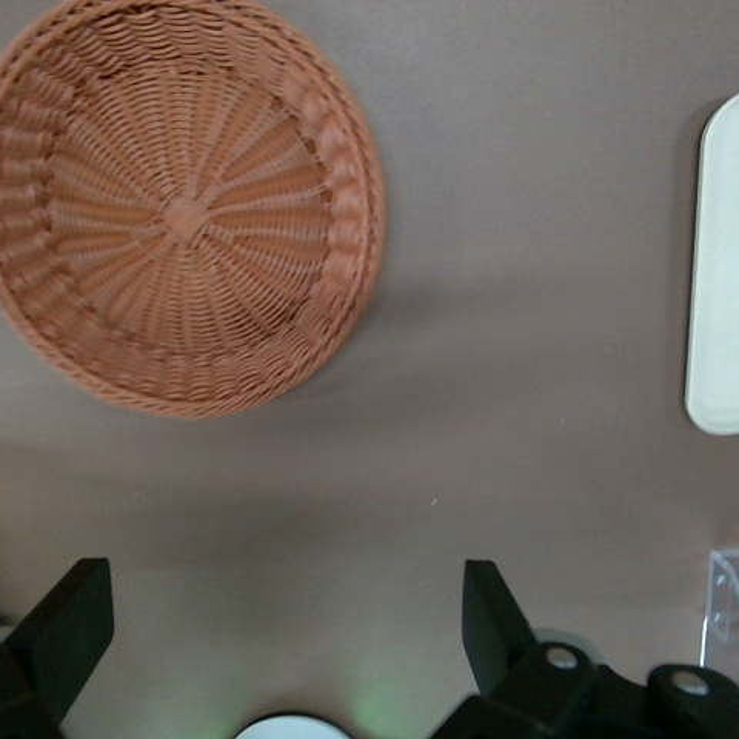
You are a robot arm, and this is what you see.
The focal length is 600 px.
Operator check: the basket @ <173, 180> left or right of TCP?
Left.
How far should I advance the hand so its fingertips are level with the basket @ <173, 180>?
31.0 centimeters.
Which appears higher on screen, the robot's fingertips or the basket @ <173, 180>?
The basket @ <173, 180>.
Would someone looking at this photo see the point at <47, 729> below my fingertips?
Yes.
